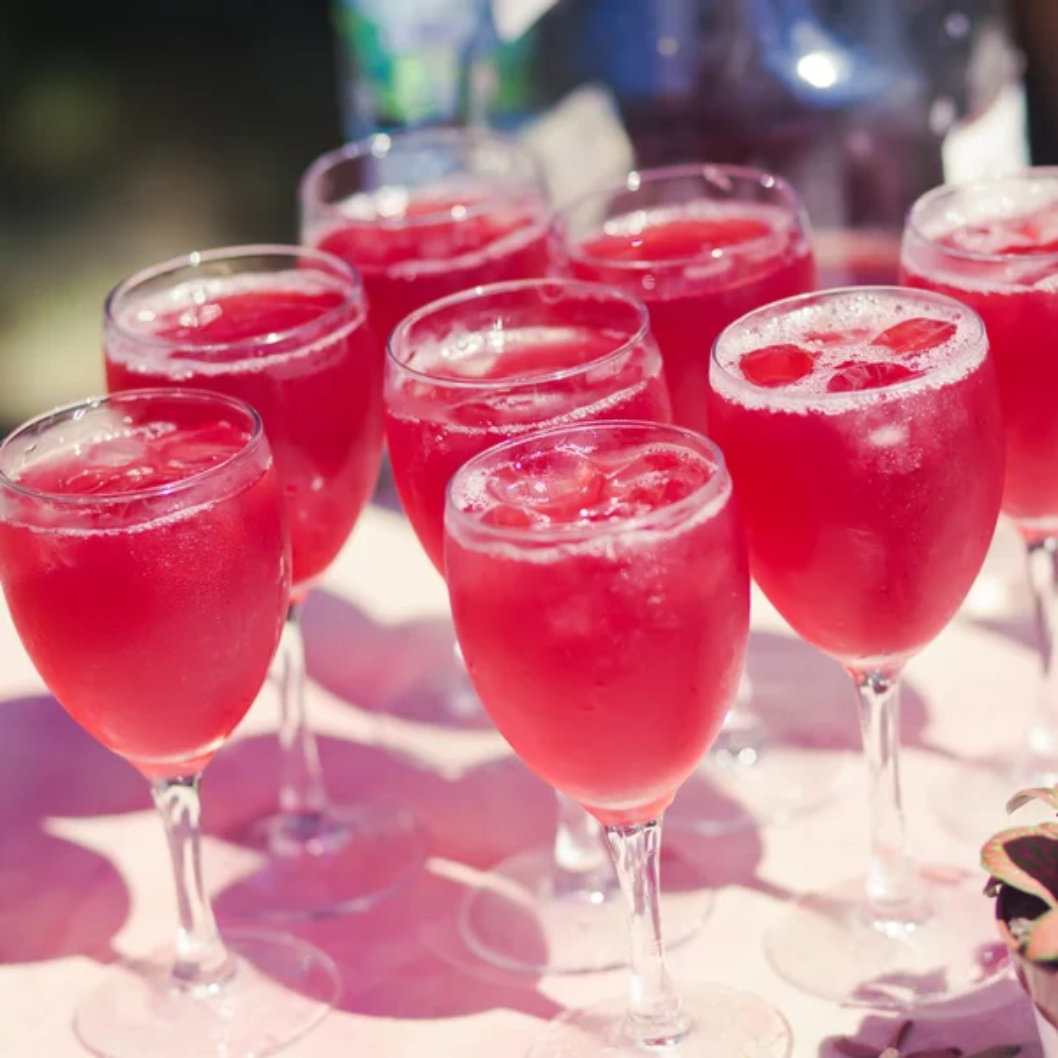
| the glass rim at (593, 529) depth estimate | 60 centimeters |
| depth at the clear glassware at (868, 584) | 66 centimeters |
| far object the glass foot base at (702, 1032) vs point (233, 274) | point (233, 274) |
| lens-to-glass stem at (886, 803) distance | 71 centimeters |
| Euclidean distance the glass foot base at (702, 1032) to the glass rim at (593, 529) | 14 centimeters |
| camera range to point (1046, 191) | 75 centimeters |
